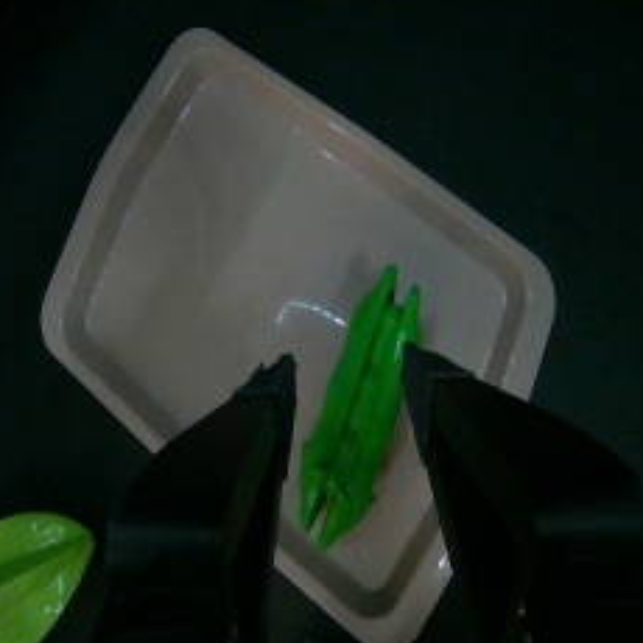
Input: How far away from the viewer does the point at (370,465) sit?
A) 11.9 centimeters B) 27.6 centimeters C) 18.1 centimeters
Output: C
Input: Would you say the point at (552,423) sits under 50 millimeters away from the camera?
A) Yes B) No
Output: B
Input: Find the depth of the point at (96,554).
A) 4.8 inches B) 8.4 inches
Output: B
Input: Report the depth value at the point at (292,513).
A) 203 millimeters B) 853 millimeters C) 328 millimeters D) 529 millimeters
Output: A
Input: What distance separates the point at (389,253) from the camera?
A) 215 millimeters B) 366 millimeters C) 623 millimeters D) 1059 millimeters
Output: A
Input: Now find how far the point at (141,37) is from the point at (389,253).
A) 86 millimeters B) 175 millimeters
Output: B
